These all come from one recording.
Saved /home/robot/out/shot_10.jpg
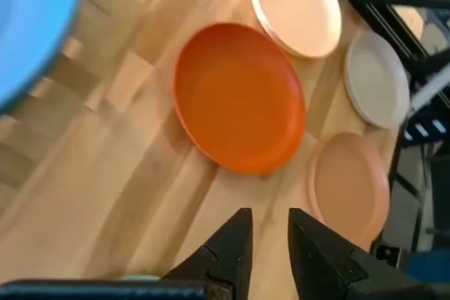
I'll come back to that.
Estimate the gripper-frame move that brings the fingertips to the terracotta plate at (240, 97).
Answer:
left by 2.0 centimetres, up by 0.8 centimetres and forward by 32.2 centimetres
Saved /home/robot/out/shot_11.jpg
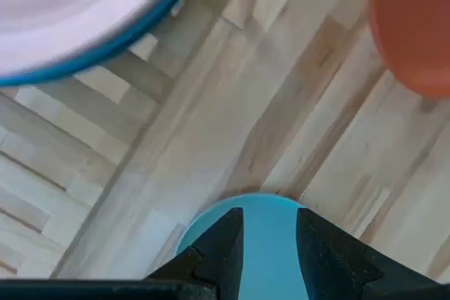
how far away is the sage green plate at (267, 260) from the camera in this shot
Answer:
approx. 34.9 centimetres
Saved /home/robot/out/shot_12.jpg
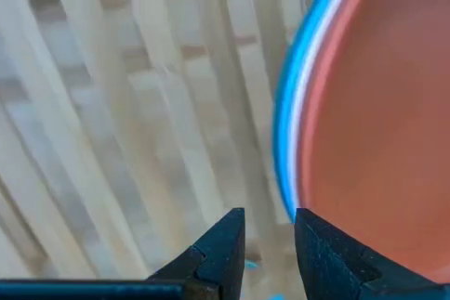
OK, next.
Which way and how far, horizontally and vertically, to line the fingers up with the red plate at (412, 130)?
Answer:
right by 8.3 centimetres and up by 1.9 centimetres
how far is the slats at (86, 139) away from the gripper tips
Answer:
approx. 22.3 centimetres
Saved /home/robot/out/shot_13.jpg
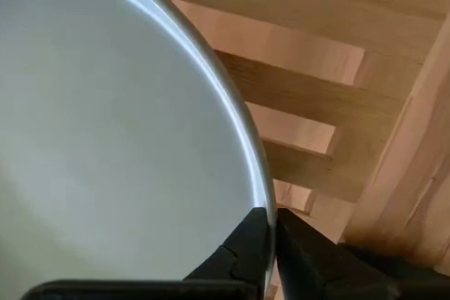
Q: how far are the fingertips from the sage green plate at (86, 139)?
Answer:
approx. 8.5 centimetres
